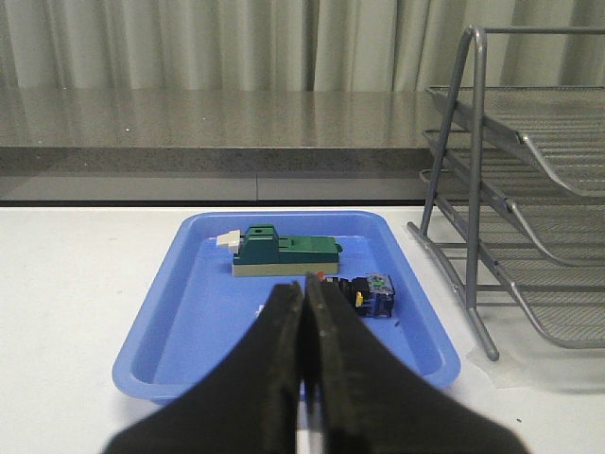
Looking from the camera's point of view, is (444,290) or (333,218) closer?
(444,290)

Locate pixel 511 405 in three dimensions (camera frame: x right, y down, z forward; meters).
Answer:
(0.160, 0.153, 0.359)

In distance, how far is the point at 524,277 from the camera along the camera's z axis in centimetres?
49.6

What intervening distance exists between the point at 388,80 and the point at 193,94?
0.507m

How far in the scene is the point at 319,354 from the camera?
0.083 m

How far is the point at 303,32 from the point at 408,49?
271 mm

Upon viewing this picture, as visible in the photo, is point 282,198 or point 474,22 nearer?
point 282,198

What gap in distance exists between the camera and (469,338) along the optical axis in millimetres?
436

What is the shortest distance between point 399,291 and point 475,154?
15.5 centimetres

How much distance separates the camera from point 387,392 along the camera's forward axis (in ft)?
0.223

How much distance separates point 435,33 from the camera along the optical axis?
1175 mm

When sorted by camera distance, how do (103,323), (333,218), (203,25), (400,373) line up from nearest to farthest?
(400,373) < (103,323) < (333,218) < (203,25)

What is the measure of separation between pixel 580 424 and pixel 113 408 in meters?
0.348

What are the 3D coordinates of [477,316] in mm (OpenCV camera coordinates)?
(163, 103, 434)

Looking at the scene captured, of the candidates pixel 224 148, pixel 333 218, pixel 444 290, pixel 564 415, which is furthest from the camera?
pixel 224 148

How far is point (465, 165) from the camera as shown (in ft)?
1.573

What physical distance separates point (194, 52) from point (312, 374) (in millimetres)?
1189

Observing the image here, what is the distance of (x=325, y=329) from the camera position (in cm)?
8.8

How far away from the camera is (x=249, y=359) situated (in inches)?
3.14

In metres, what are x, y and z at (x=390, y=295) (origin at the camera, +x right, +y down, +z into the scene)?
(0.085, 0.087, 0.449)

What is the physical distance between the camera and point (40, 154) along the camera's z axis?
693 millimetres

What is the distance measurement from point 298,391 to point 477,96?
39.3 centimetres

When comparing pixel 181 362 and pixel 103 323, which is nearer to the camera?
pixel 181 362
